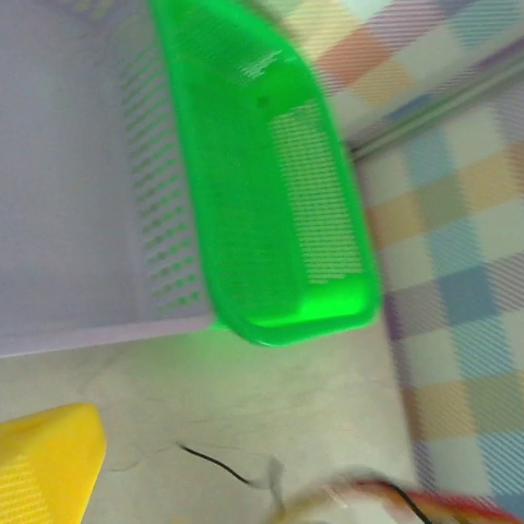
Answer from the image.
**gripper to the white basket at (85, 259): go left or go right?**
Left.

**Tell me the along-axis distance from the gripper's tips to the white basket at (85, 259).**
24.4 cm.

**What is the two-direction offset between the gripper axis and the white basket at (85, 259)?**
18.5 cm to the left, 7.6 cm down.

